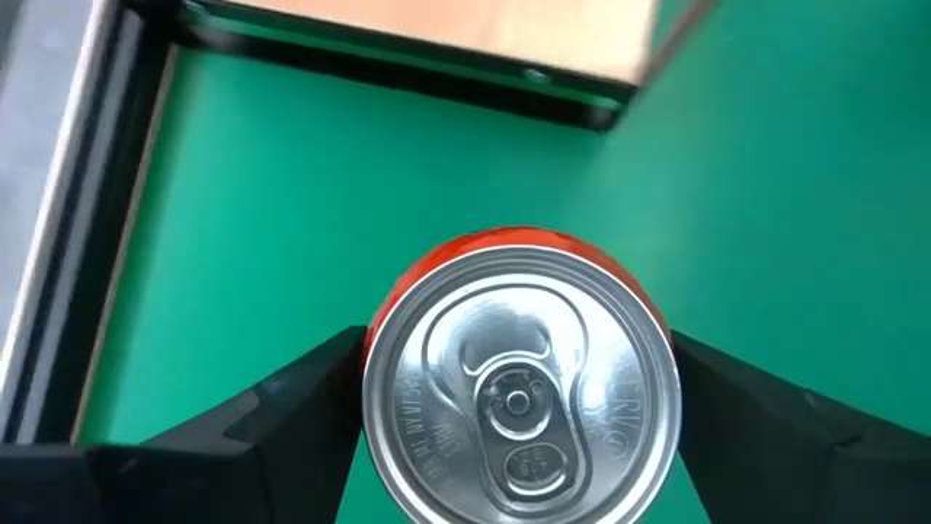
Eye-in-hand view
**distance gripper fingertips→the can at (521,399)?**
approx 2.8 cm

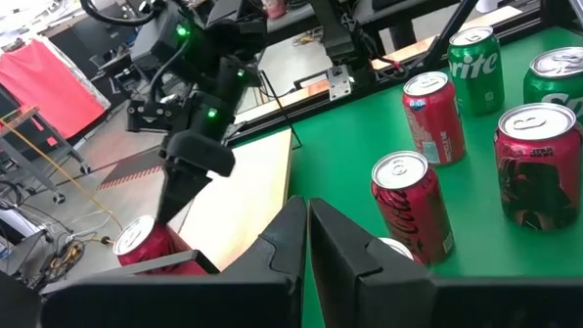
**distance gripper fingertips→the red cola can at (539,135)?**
approx 27.2 cm

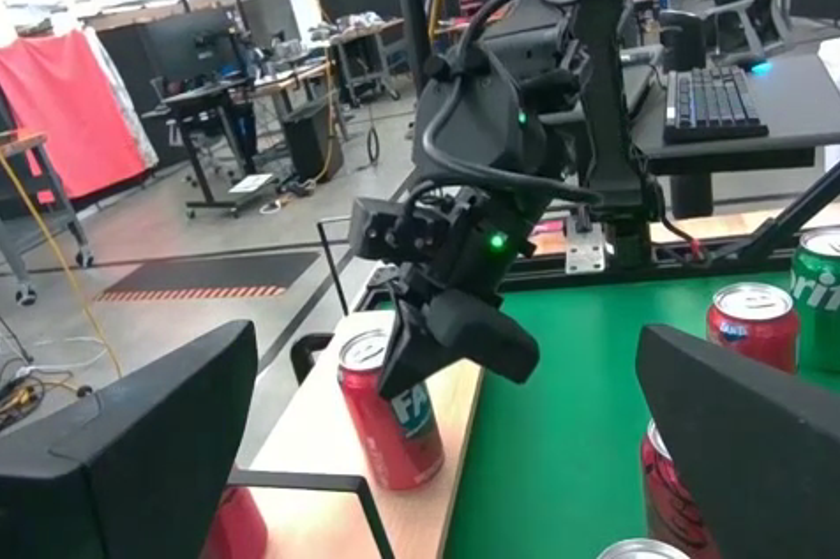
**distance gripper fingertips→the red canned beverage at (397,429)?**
approx 35.0 cm

